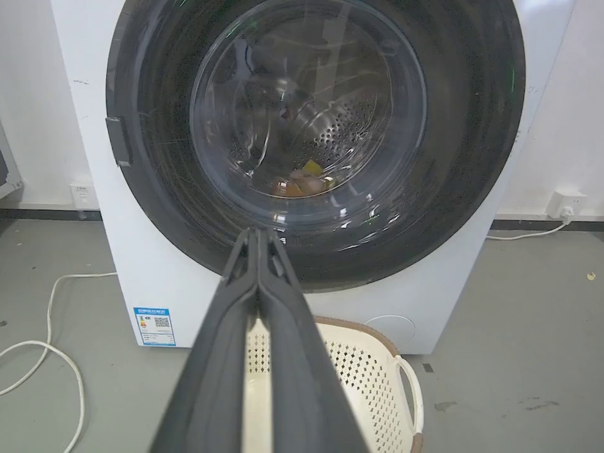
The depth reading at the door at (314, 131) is 452 mm.
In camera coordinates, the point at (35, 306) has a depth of 705 mm.
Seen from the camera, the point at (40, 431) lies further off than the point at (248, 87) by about 73 mm.
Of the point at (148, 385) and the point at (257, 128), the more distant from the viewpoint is the point at (148, 385).
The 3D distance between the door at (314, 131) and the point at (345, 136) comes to 46 mm.
